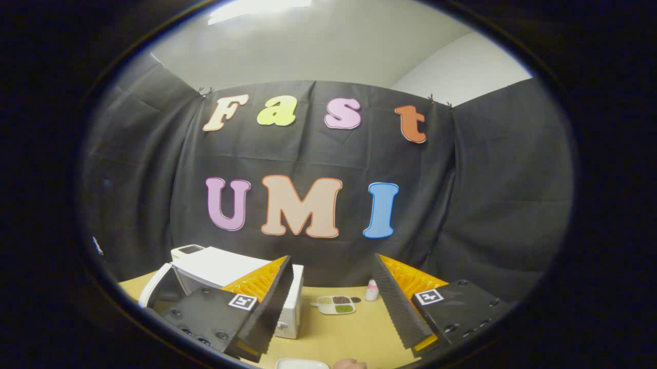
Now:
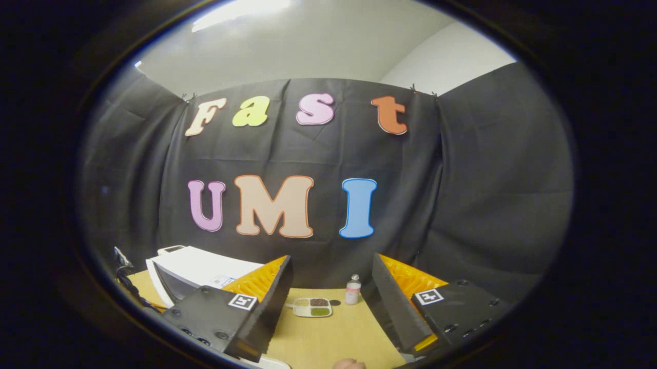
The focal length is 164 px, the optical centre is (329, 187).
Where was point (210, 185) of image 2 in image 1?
[233, 184]
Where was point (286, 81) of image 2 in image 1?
[311, 82]
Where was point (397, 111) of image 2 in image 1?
[418, 121]
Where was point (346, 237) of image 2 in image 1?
[368, 237]
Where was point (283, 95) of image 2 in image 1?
[309, 96]
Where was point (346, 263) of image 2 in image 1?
[366, 262]
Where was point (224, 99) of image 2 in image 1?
[246, 96]
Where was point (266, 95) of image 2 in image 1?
[293, 95]
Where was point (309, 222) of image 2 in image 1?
[336, 223]
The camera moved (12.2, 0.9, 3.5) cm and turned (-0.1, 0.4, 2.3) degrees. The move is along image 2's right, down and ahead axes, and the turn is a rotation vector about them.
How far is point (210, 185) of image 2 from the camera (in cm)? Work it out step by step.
Same point in image 1: (233, 184)
Lens distortion: too large to triangulate
Estimated depth ≈ 68.5 cm
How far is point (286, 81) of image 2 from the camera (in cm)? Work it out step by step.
Same point in image 1: (311, 82)
Lens distortion: too large to triangulate
Estimated depth ≈ 76.9 cm
